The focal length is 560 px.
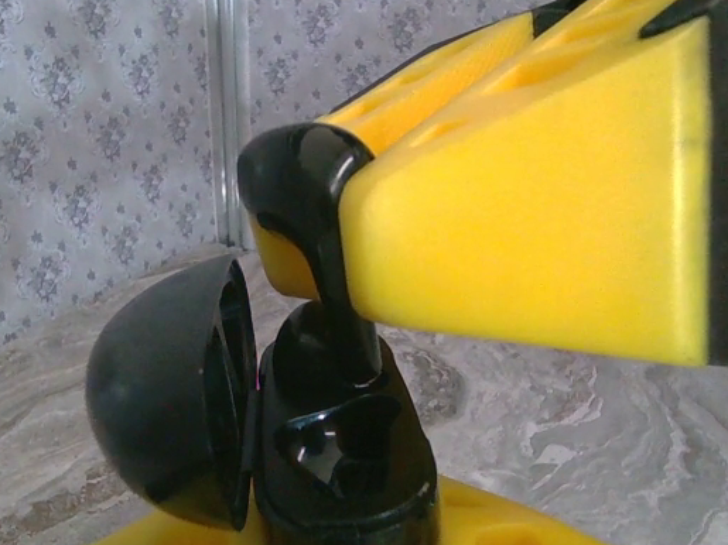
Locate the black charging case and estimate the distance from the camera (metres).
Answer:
[342,503], 0.055 metres

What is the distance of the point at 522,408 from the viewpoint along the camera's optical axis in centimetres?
48.0

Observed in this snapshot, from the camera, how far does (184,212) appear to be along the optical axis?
2.519 feet

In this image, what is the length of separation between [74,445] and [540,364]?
0.42 meters

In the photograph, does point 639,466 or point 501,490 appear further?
point 639,466

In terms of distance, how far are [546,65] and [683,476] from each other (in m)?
0.45

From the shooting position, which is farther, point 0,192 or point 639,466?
point 0,192

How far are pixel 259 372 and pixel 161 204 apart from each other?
0.70 metres

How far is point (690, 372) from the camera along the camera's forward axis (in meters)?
0.55

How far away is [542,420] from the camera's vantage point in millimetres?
467

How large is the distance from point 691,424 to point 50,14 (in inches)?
27.60

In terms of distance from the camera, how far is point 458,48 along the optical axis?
0.10 meters

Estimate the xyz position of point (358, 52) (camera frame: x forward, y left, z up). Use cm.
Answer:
(70.2, 0.8, 27.3)

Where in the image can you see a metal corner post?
(222, 100)

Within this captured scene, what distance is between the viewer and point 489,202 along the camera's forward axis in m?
0.06

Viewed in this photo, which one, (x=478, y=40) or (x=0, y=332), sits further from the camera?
(x=0, y=332)

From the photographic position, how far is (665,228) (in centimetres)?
5.5

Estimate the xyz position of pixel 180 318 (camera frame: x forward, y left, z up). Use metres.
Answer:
(0.062, 0.021, -0.005)

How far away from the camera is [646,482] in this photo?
1.338ft
